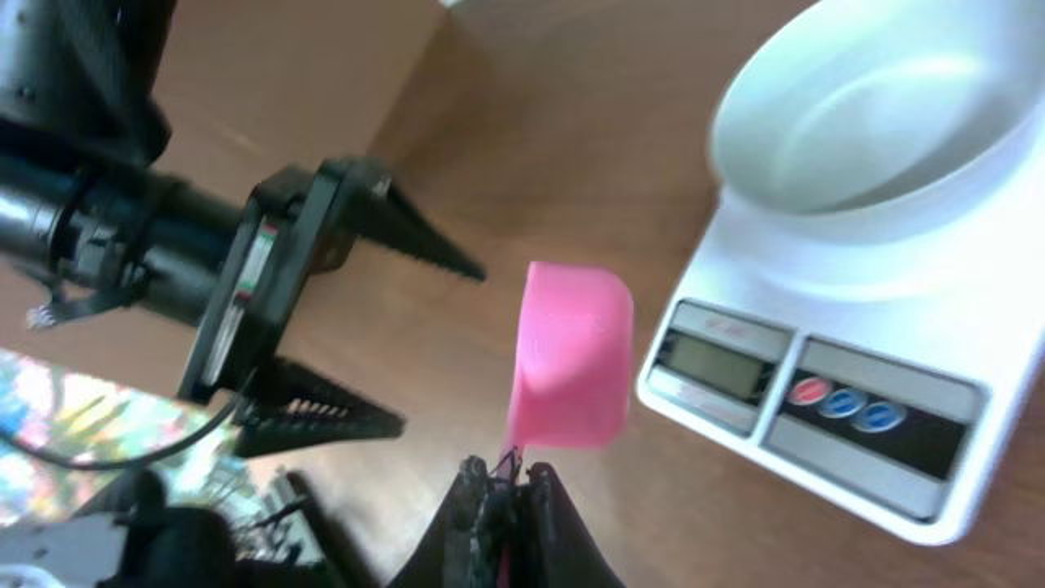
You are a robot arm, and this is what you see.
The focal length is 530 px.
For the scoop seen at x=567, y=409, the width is 2.4 centimetres.
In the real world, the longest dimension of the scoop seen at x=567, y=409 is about 3.8 centimetres.
